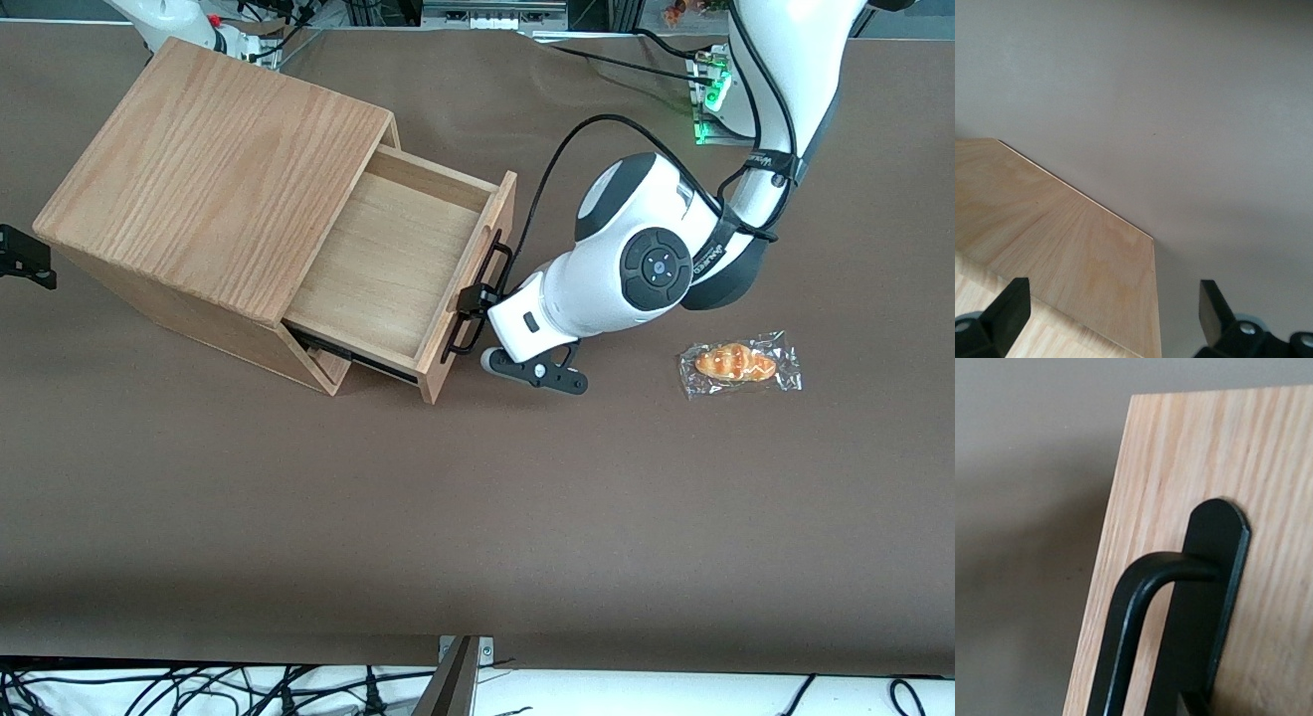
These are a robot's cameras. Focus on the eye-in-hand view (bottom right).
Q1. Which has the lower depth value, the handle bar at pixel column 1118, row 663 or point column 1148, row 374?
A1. the handle bar at pixel column 1118, row 663

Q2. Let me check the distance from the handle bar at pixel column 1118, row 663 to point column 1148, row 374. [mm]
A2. 321 mm

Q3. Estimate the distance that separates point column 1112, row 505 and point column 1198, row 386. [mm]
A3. 263 mm

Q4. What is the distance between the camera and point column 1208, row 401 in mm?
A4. 184 mm

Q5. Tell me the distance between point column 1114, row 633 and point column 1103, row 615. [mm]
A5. 61 mm

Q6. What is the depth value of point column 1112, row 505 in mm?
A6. 227 mm

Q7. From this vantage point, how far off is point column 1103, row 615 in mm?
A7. 219 mm

